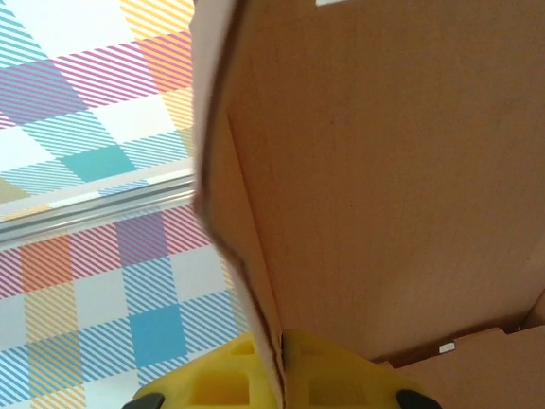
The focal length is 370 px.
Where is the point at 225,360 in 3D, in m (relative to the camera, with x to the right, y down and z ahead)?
(-0.009, 0.032, 0.074)

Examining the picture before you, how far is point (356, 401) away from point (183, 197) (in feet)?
2.157

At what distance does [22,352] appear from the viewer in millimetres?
617

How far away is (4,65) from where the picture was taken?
370 mm

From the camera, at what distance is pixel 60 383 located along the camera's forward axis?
0.600m

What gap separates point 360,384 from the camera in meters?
0.067

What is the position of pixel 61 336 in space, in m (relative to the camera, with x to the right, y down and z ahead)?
(-0.360, 0.226, 0.625)

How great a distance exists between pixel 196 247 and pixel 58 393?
32.3 cm

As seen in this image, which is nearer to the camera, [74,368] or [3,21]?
[3,21]

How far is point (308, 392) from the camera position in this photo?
6.4 centimetres

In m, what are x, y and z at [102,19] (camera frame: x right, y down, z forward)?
(-0.160, -0.174, 0.350)

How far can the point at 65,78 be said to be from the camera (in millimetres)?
404

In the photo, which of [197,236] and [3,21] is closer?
[3,21]

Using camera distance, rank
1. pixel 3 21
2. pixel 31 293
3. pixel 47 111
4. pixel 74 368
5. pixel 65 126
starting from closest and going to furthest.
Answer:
pixel 3 21 < pixel 47 111 < pixel 65 126 < pixel 74 368 < pixel 31 293

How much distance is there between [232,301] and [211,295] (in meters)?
0.038

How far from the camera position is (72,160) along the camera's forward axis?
0.548 meters

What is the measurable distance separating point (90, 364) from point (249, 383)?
0.662 metres

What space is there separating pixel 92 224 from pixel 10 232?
5.52 inches

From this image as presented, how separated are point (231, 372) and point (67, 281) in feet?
2.279

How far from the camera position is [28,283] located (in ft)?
2.149

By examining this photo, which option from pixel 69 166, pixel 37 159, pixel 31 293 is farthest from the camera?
pixel 31 293

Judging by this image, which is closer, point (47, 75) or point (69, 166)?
point (47, 75)

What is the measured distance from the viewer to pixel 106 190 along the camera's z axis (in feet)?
2.172
